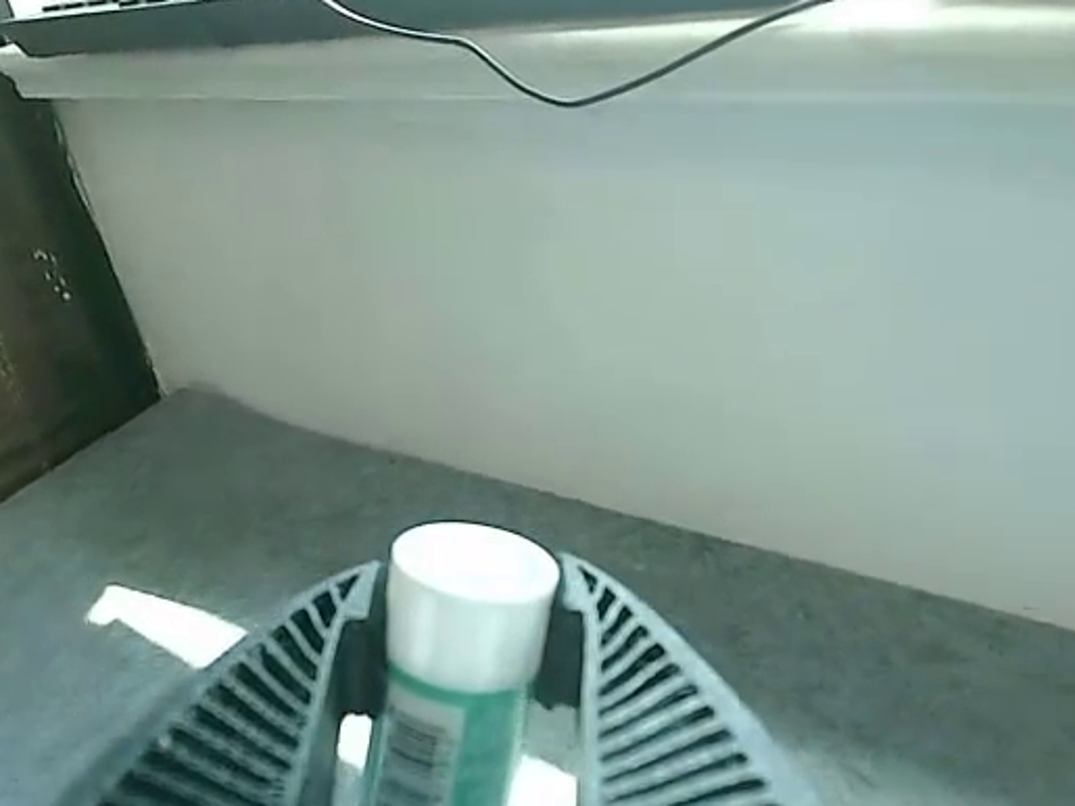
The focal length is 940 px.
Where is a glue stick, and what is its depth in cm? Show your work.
Location: (470, 587)
Endpoints: (383, 713), (522, 730)
Apparent size = sqrt((522 - 383)**2 + (730 - 713)**2) = 140 px
Real size ~ 1.8 cm
Distance from the camera = focal length * real size / apparent size = 940 * 1.8 / 140 = 12.1 cm
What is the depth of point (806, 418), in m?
0.448
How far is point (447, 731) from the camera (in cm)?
11.8
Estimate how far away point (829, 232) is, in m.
0.393
